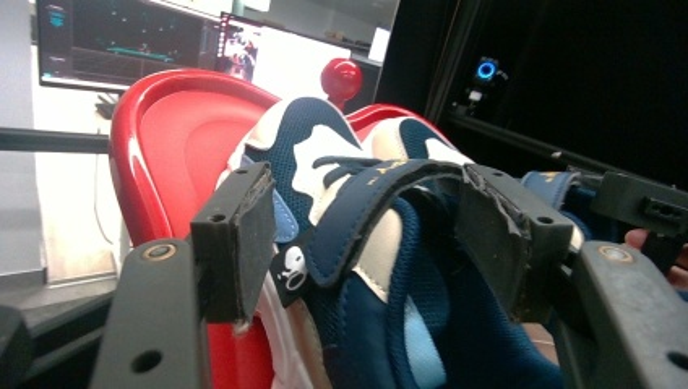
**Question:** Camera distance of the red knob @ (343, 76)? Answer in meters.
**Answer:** About 0.259 meters.

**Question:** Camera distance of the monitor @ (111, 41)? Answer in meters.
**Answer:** About 1.215 meters.

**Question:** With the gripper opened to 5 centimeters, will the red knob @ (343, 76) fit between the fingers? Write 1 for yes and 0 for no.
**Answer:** 1

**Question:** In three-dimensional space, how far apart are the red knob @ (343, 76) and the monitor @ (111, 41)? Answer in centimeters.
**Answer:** About 133.1 centimeters.

